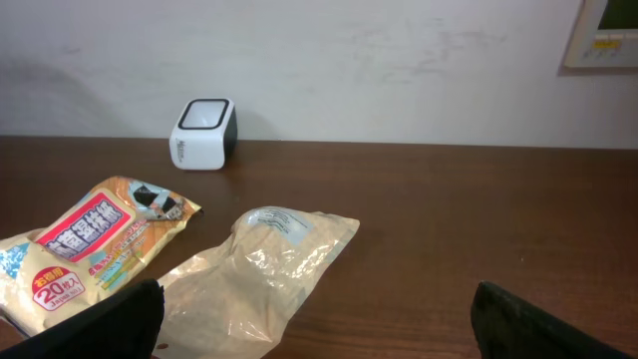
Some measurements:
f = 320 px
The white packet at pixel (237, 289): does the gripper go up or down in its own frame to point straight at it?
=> Down
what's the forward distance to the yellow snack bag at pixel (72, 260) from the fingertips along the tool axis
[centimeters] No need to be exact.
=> Roughly 17 cm
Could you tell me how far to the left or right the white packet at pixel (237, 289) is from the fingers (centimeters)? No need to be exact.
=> 7 cm left
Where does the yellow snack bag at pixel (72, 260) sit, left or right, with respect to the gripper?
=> Left
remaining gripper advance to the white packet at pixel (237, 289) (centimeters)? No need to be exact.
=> Roughly 15 cm
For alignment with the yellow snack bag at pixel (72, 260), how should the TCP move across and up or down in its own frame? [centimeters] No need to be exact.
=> 23 cm left, 12 cm down
